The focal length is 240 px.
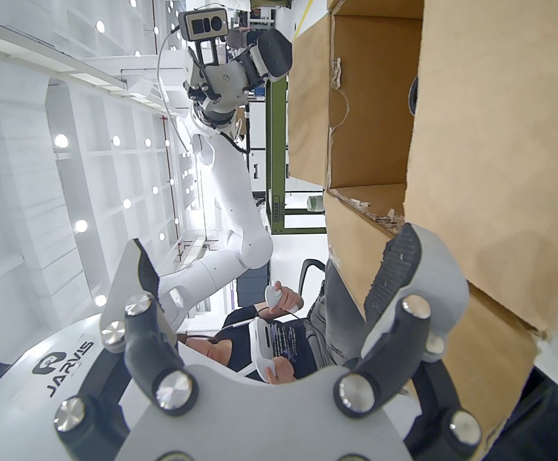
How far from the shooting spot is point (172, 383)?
5.5cm

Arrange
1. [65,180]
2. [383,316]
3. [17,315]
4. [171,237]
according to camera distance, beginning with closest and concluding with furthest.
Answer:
[383,316] < [17,315] < [65,180] < [171,237]

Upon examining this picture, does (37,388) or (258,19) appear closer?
(37,388)

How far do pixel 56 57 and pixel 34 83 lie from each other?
654 millimetres

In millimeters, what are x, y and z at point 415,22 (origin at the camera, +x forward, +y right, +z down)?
(299, 184, -280)

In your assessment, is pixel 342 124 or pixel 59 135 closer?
pixel 342 124

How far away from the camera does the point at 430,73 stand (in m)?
0.144

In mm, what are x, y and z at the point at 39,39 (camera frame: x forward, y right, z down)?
(3363, -3964, -3159)

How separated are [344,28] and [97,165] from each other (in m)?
6.211

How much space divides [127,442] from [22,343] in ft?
19.493

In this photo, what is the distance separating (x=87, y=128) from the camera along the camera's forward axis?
184.80 inches

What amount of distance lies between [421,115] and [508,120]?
0.065 meters

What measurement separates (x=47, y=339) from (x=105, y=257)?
6.039m

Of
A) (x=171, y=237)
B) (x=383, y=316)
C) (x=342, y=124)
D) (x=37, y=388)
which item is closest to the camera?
(x=383, y=316)

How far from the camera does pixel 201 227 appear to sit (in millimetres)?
7296

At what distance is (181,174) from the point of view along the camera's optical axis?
6.948m

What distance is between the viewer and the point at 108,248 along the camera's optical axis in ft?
17.158

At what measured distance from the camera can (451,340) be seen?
145 millimetres

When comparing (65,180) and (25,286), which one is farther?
(65,180)

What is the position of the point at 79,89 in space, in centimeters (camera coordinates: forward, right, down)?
(446.1, -407.3, -285.3)

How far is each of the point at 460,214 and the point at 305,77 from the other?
32.1 cm

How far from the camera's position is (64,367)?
0.790 feet

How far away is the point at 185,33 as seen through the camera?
31.5 centimetres
